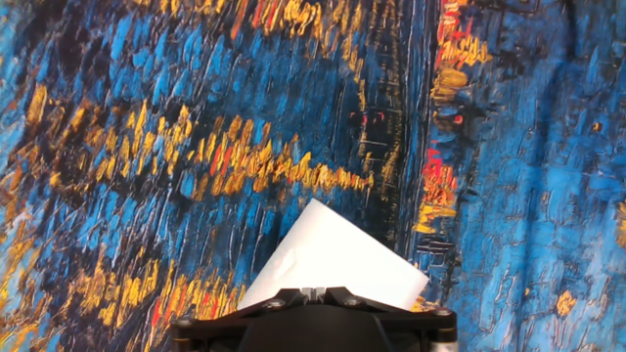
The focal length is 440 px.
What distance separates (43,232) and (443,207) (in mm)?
361

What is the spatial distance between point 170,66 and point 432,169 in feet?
0.855

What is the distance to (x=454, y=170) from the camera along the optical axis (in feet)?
1.423

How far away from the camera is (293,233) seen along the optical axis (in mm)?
349

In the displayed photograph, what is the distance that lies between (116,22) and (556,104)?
0.422 m

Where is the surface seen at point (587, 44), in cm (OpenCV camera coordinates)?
(27.5, -14.1, 45.1)

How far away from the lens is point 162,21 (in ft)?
1.264

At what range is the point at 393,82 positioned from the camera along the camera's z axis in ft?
1.378

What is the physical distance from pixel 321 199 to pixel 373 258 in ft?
0.371

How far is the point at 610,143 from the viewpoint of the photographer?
460mm

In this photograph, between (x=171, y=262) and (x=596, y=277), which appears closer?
(x=171, y=262)

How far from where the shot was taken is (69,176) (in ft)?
1.239

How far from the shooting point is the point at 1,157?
0.370 meters

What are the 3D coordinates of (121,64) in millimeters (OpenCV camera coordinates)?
(-168, -102, 382)

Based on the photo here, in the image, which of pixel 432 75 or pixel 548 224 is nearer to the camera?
pixel 432 75

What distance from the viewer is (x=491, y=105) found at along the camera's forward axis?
1.430 ft

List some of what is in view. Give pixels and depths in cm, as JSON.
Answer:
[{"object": "roll", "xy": [333, 256], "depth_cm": 31.7}]

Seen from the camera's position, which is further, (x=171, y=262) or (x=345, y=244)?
(x=171, y=262)
